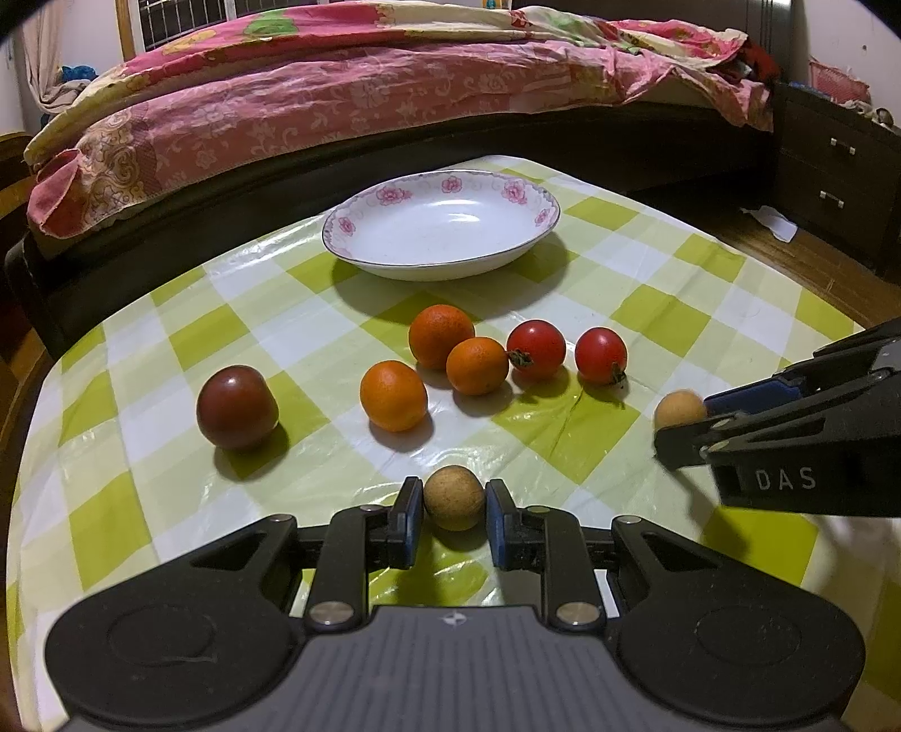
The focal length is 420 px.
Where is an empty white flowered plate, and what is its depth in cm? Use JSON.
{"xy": [395, 195], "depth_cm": 34.9}
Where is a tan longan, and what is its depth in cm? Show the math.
Location: (454, 497)
Opposite edges: (454, 465), (454, 532)
Span in pixels = 532 - 465 = 67 px
Real span ≈ 2.5 cm
Distance from the camera = focal length · real span / span in pixels = 420 · 2.5 / 67 = 15.7 cm
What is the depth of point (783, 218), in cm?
97.6
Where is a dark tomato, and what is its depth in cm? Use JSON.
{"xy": [237, 407], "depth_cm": 17.1}
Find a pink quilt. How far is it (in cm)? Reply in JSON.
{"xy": [338, 96], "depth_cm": 33.1}
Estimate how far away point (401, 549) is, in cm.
10.2
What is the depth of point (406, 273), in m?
0.246
